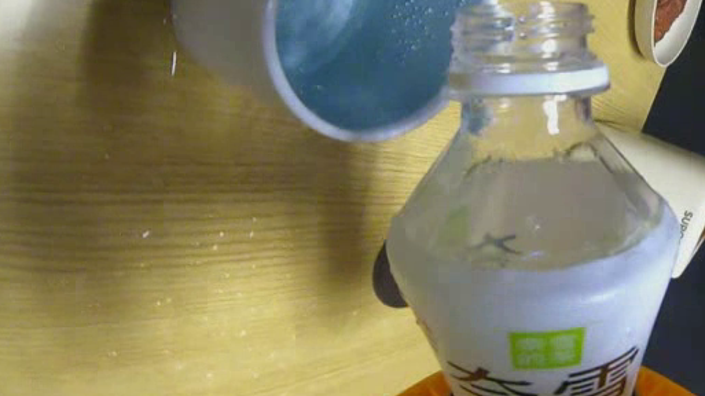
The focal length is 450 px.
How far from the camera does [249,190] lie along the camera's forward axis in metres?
0.243

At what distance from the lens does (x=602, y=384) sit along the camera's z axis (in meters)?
0.076

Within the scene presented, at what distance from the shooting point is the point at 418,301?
84 millimetres

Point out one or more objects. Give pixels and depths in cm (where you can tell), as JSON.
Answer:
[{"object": "wooden table", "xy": [112, 217]}, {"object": "white plug adapter", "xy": [689, 197], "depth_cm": 31.7}, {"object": "clear plastic bottle", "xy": [538, 259]}, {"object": "white mug", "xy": [345, 11], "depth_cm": 18.4}]

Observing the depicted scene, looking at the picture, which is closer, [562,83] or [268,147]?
[562,83]

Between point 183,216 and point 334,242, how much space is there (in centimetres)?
11.2

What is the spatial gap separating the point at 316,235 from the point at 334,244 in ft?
0.062

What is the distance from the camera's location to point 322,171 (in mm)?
267

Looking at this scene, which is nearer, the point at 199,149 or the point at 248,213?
the point at 199,149

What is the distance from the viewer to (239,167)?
233 mm

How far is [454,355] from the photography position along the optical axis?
86 millimetres

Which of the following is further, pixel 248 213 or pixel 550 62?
pixel 248 213

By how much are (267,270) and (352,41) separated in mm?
164

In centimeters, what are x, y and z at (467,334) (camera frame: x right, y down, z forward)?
(1.9, 2.9, 7.7)

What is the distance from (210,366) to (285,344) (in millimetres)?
64

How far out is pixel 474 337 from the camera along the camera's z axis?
0.077 m

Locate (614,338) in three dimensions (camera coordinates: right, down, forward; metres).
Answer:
(0.045, 0.031, 0.068)

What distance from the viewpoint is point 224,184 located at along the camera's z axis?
233 millimetres
